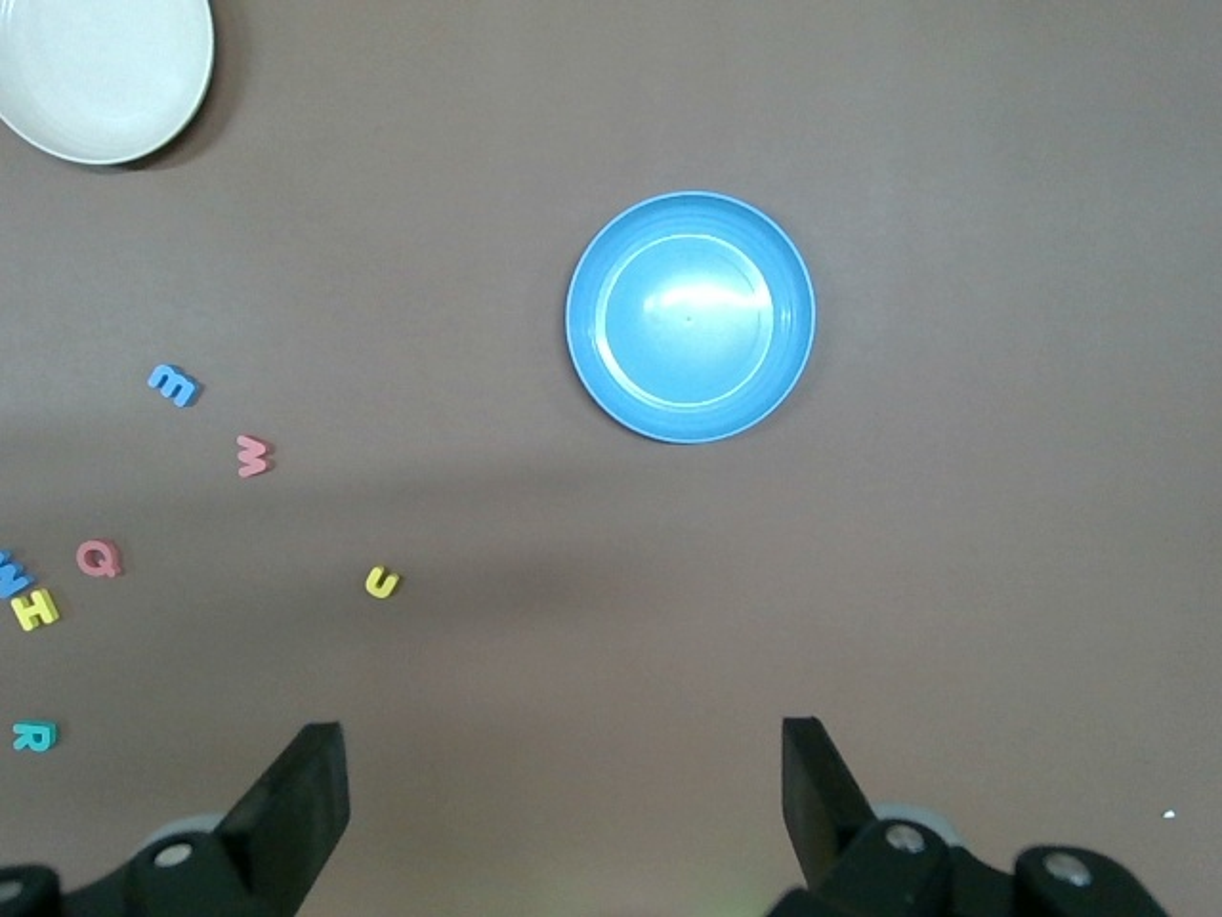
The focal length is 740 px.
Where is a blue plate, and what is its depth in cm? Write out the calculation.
Location: (690, 295)
Endpoints: (691, 191), (691, 442)
Apparent size = 442 - 191 = 251 px
Actual size ≈ 19.6 cm
Depth = focal length * actual size / apparent size = 740 * 19.6 / 251 = 57.8 cm
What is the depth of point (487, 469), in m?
0.631
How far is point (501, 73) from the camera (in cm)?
58.5
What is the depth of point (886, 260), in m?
0.595
